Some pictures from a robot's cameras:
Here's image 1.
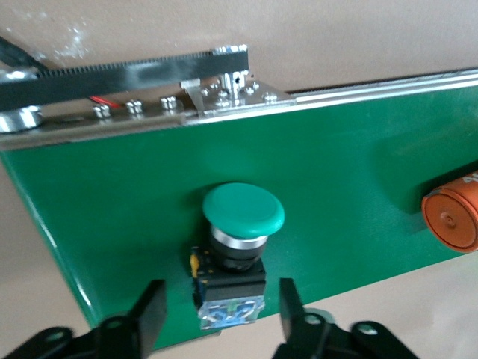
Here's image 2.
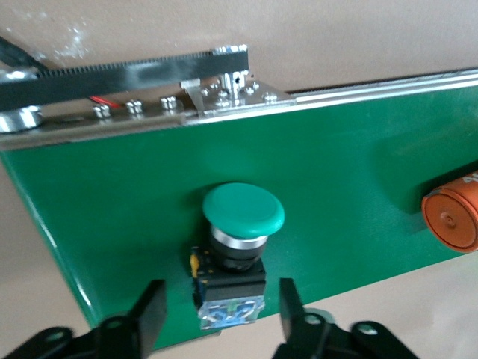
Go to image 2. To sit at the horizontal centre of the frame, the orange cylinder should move left.
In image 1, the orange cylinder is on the right.
